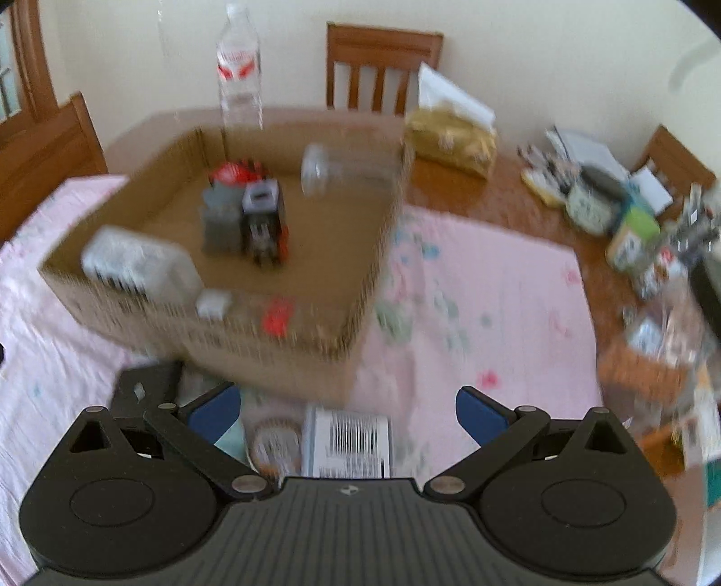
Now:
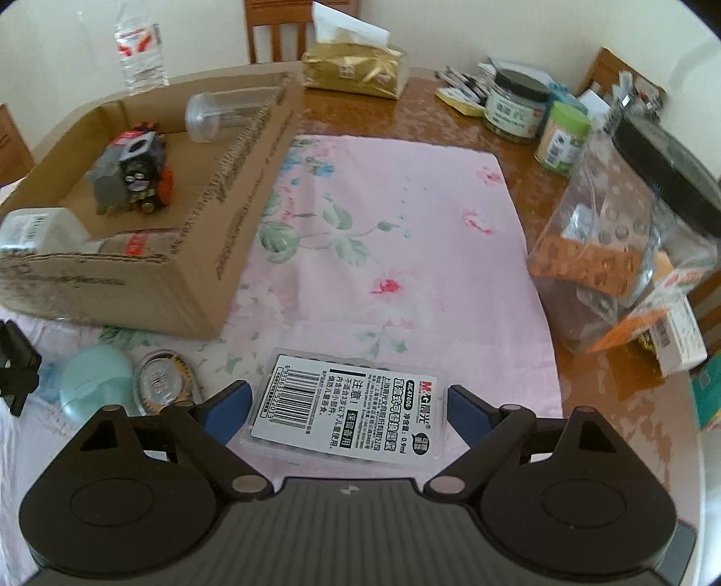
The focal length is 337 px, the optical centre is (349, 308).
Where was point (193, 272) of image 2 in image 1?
[350, 362]
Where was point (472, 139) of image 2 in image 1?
[554, 230]
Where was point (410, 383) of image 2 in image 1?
hidden
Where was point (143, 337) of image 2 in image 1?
[255, 395]
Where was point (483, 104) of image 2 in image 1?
[565, 196]
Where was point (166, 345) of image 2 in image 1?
[281, 409]
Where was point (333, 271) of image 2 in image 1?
[444, 360]
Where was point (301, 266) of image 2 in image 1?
[416, 351]
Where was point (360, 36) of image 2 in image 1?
[462, 110]
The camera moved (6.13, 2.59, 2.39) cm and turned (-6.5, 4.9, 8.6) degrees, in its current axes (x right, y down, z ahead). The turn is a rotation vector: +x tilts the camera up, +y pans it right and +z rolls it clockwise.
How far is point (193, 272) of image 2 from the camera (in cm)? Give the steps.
Same point in image 1: (350, 362)
Lens distortion: too large to triangulate
Estimated depth ≈ 14.5 cm
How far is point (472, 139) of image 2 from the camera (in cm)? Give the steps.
Same point in image 1: (554, 230)
Lens distortion: too large to triangulate
Estimated depth ≈ 32.8 cm
